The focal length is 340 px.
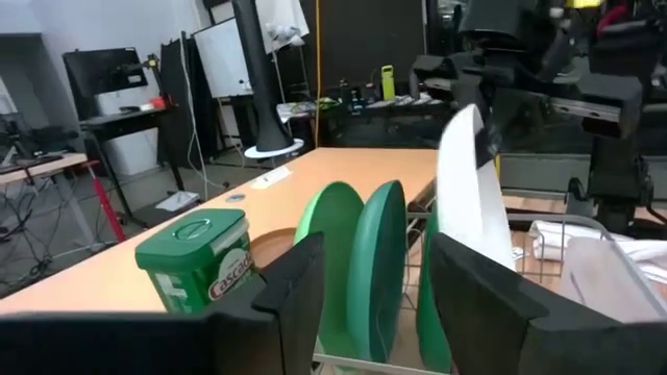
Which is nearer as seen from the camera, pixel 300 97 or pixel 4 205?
pixel 4 205

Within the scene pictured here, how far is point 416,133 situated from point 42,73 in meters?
3.667

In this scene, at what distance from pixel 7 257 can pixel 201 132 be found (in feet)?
6.835

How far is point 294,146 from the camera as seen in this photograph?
222.6 centimetres

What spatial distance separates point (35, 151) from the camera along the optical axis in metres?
2.518

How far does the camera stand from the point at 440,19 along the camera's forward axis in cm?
279.5

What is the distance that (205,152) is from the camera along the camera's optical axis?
4084 millimetres

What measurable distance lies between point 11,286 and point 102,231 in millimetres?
670

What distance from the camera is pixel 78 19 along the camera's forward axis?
12.026 ft

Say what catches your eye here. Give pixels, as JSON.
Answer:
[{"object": "teal plate", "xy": [377, 265]}, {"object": "light green plate", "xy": [331, 261]}]

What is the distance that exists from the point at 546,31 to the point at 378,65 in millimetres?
3053

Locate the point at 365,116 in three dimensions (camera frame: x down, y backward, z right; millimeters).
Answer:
(-651, -2950, 253)

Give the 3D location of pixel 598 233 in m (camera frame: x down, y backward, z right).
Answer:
(0.082, -0.633, 0.498)

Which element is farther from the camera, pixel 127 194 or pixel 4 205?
pixel 127 194

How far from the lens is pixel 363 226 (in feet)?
1.230

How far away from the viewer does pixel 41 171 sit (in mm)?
2212

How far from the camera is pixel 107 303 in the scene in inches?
29.45

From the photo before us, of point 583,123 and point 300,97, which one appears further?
point 300,97
